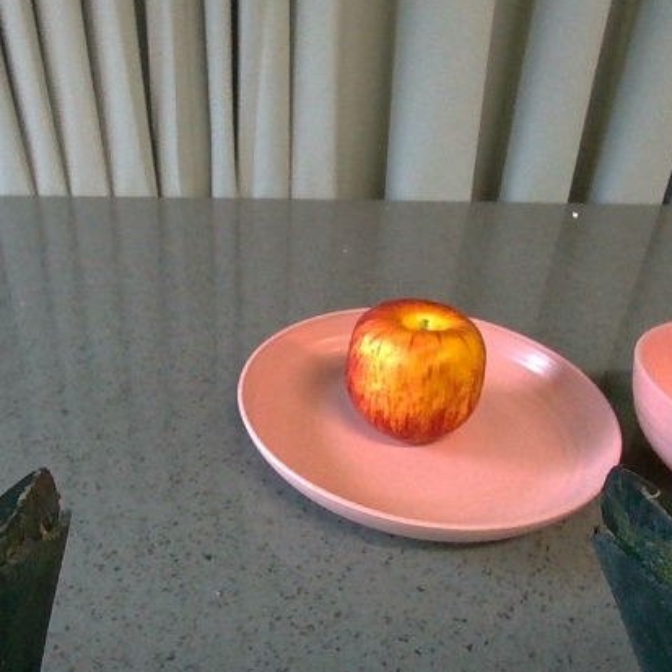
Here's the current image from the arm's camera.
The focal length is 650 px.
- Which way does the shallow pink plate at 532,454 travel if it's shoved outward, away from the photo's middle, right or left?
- right
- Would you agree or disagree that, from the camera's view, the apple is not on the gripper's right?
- disagree
